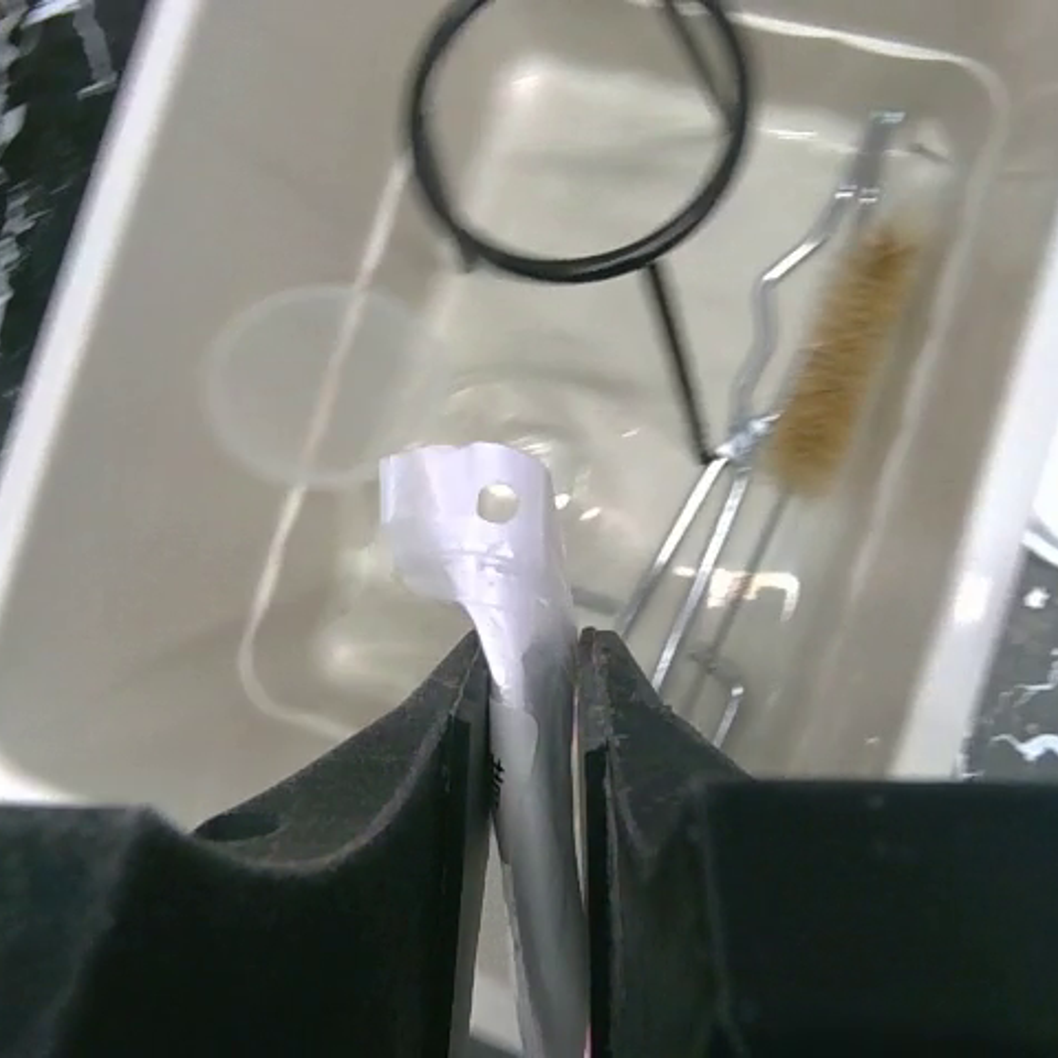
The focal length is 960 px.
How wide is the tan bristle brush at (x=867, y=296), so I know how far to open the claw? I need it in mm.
26
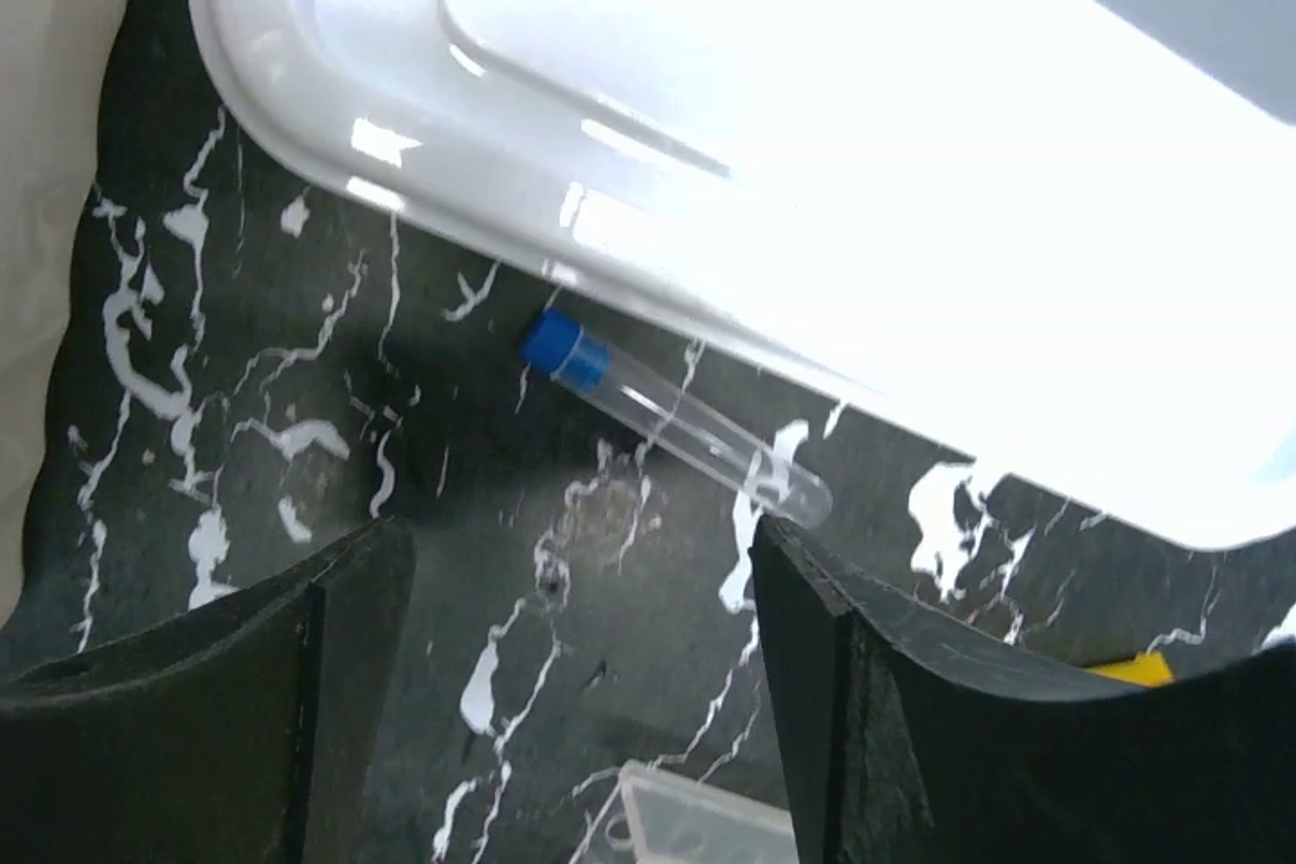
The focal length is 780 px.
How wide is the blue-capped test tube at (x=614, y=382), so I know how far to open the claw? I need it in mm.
14
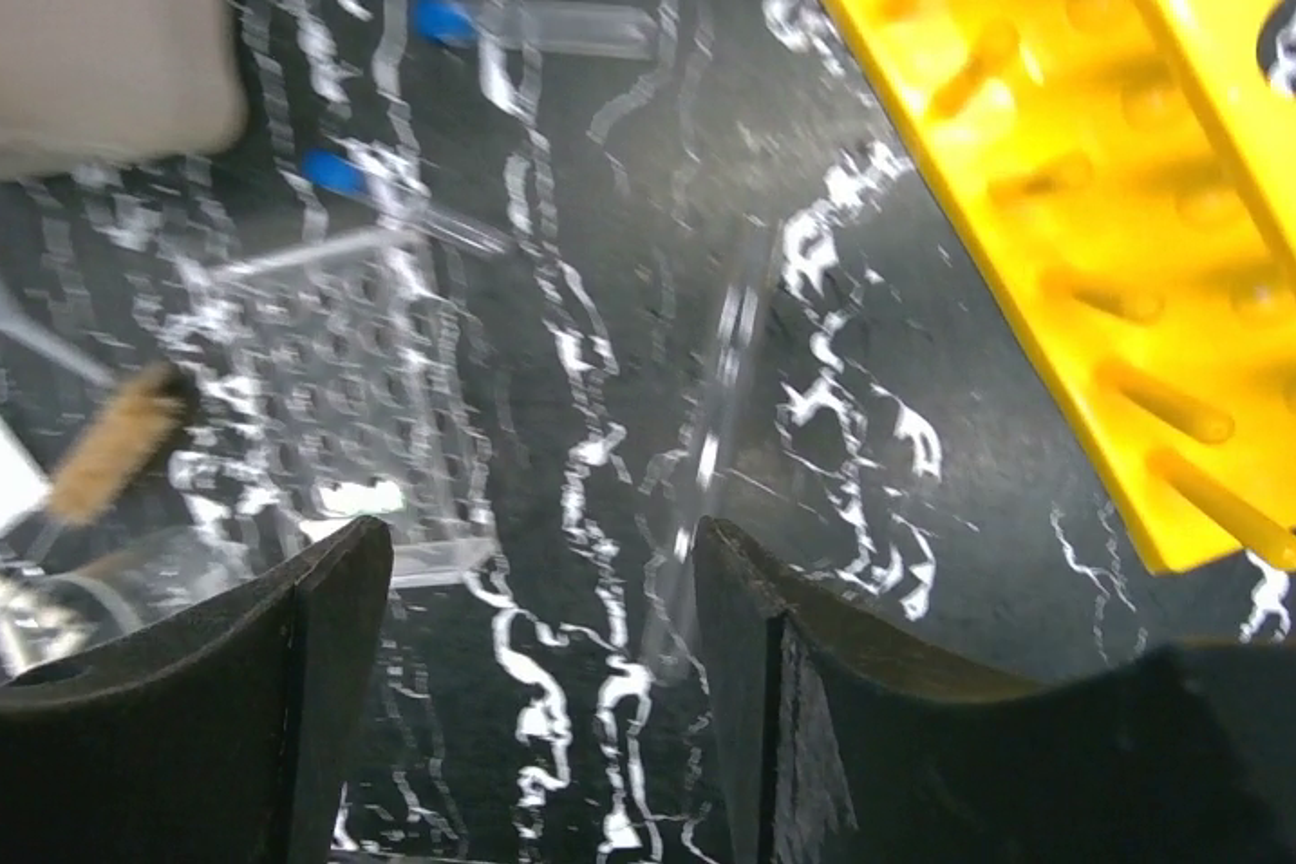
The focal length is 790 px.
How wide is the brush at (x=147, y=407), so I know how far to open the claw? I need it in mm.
29
